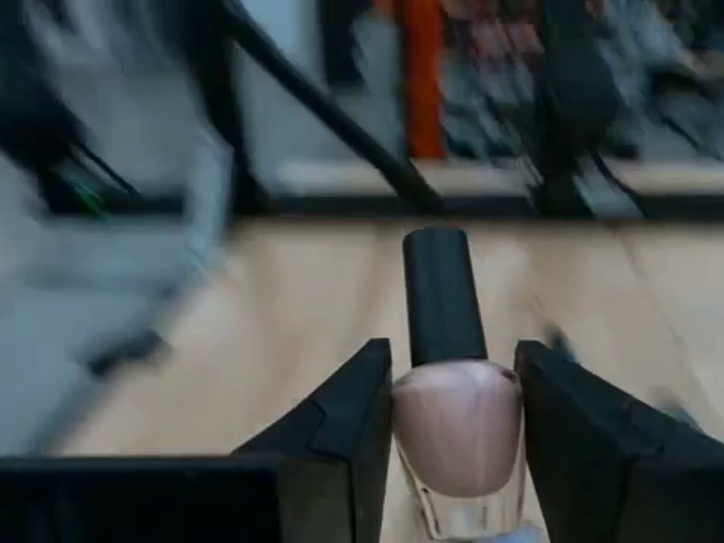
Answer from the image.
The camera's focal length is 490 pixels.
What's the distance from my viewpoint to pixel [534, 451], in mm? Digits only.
88
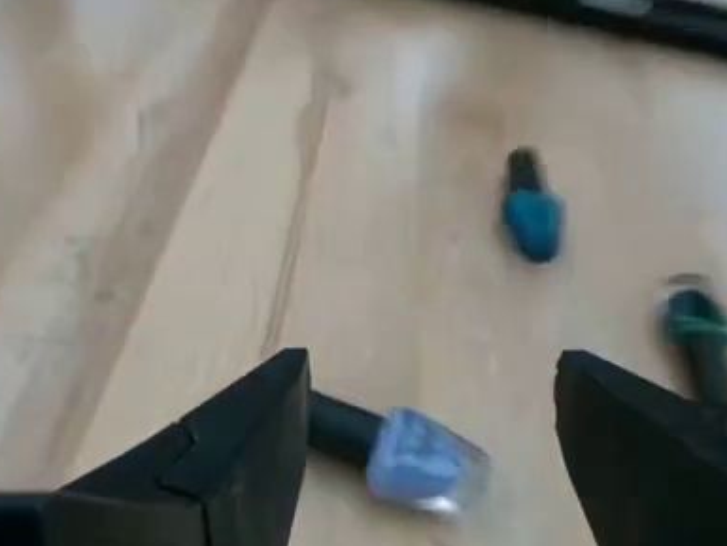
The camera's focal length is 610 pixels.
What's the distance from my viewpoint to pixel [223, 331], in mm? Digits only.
201
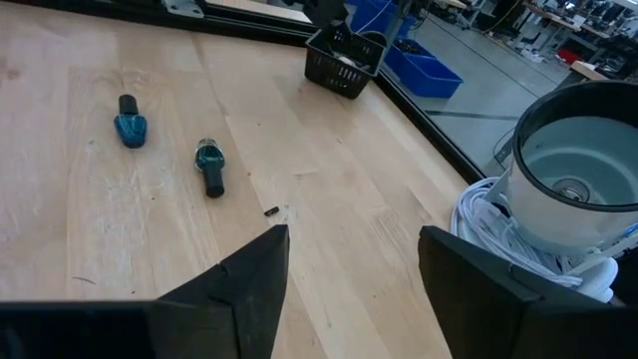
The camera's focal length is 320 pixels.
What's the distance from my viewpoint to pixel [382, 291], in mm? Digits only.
271
